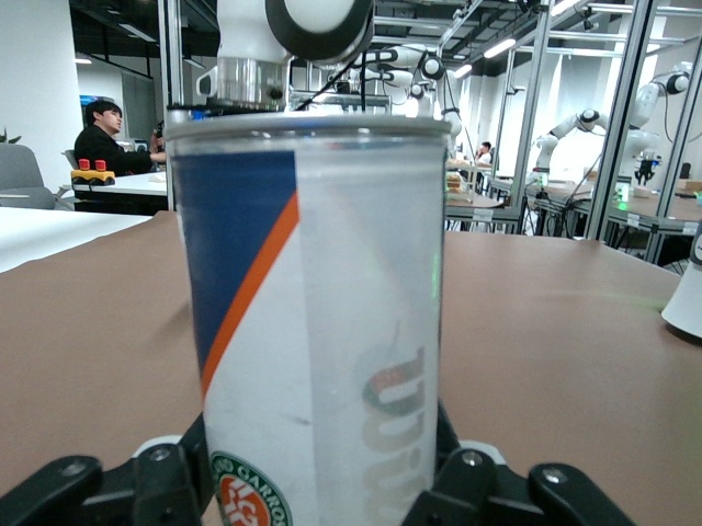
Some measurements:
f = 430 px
(1) The tennis ball can seen at (313, 318) is how far from the camera? (Unit: cm)
Write "absent" for anything that's not in the picture.
Solution: about 8.9 cm
(2) Estimate the camera's range to the spot at (586, 403). (Unit: cm)
Solution: about 38.1 cm
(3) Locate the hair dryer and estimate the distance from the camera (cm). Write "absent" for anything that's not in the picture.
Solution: absent
